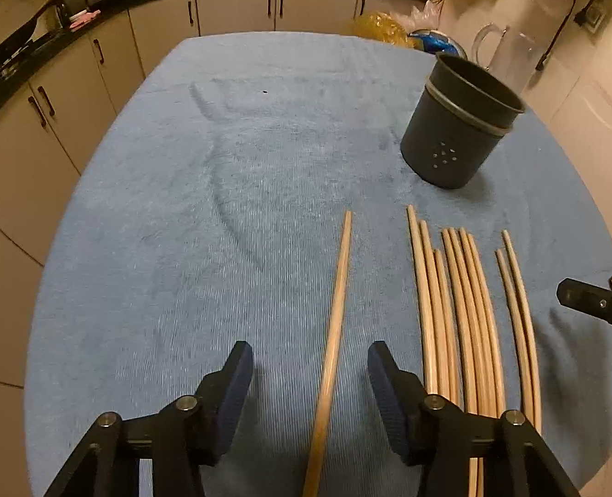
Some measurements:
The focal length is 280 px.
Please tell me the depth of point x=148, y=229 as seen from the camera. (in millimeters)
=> 178 millimeters.
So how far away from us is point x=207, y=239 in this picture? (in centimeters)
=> 17.7 centimeters.
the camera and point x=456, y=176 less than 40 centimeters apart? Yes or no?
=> Yes.
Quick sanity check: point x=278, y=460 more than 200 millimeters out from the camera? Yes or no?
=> No.
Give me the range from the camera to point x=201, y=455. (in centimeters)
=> 5.9 centimeters.
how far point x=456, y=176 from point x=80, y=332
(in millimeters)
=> 305 millimeters.
